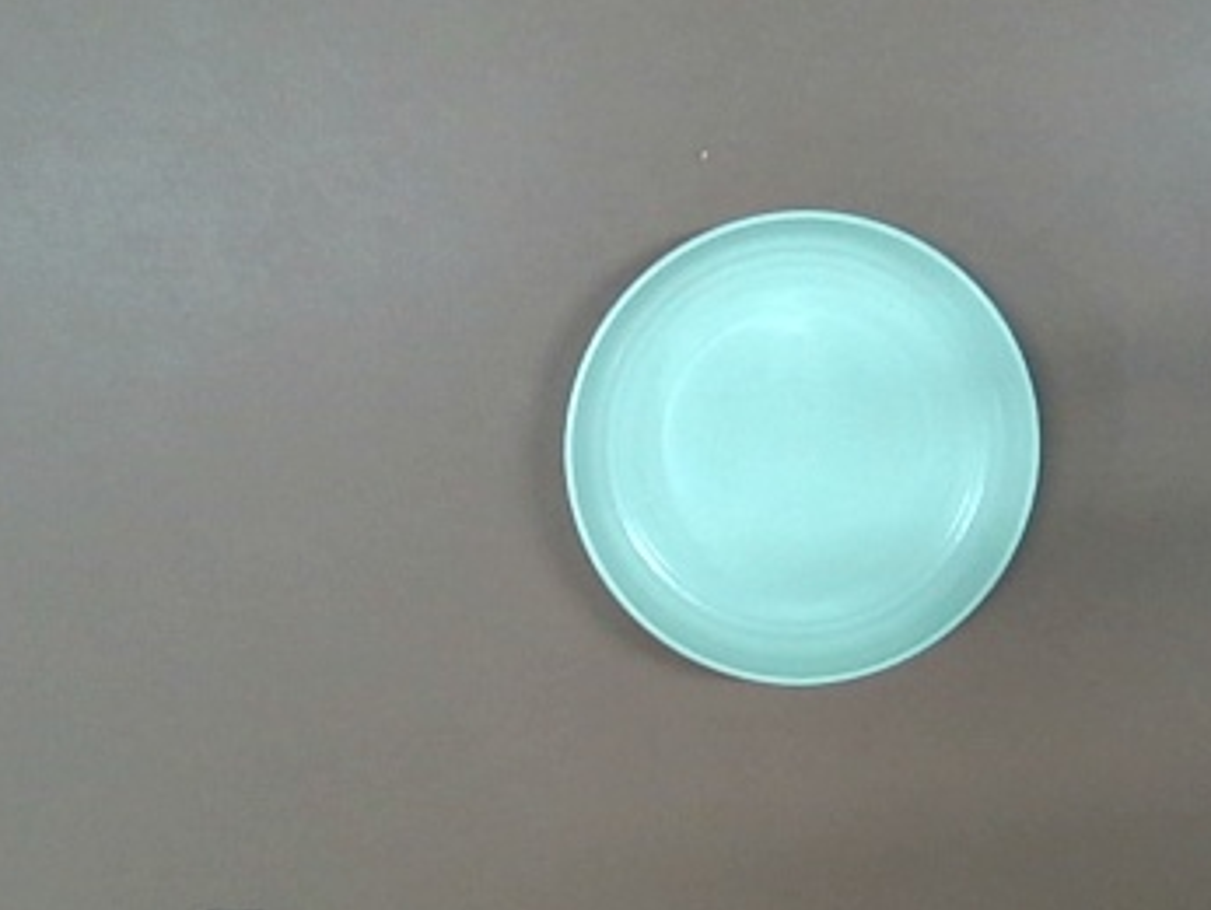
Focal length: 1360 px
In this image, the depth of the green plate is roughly 0.55 m.
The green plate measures 0.18 m across.
